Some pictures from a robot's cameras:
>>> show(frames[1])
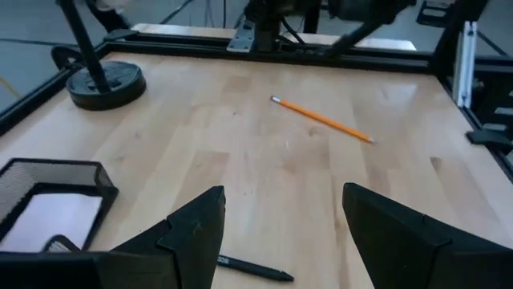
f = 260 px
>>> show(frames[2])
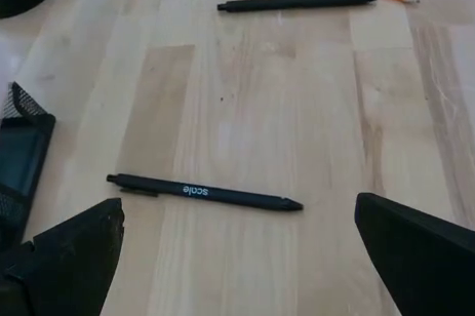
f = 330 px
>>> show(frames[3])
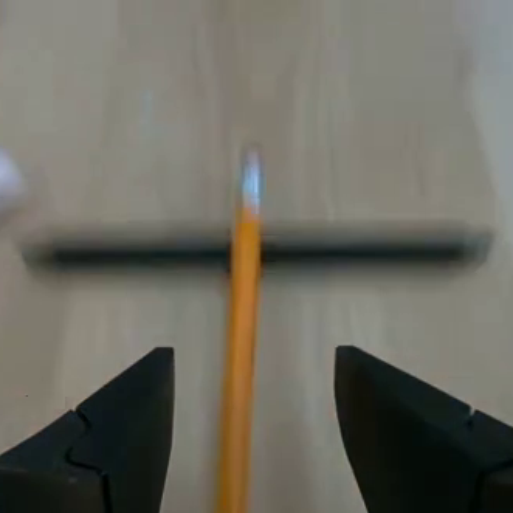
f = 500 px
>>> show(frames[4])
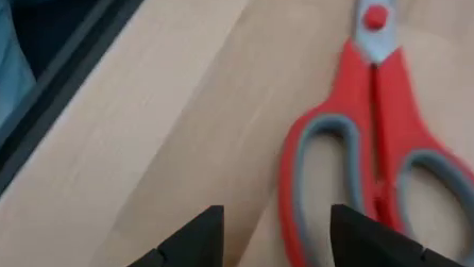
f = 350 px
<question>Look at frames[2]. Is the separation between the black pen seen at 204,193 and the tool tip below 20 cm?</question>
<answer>yes</answer>
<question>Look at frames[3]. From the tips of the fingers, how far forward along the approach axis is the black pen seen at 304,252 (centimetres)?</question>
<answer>Something like 5.3 cm.</answer>
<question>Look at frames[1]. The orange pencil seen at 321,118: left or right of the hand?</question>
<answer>Pretty sure it's right.</answer>
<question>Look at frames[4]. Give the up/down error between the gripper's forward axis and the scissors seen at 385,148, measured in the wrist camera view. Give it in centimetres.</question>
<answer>I'd say 1.6 cm up.</answer>
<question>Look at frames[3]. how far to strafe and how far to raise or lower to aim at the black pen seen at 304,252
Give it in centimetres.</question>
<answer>2.0 cm to the right and 1.0 cm up, roughly.</answer>
